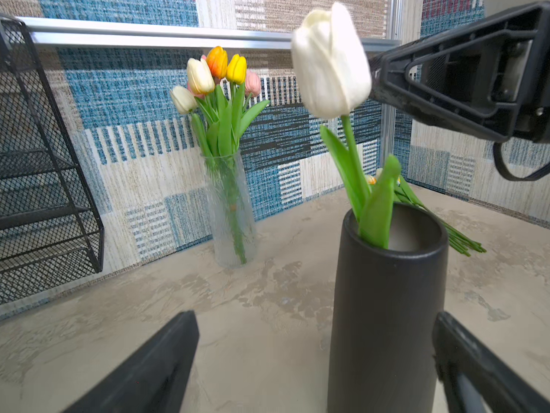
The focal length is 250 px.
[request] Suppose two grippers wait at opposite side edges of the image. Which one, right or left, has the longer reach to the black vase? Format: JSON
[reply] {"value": "left"}
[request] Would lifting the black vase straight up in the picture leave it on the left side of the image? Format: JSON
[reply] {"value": "no"}
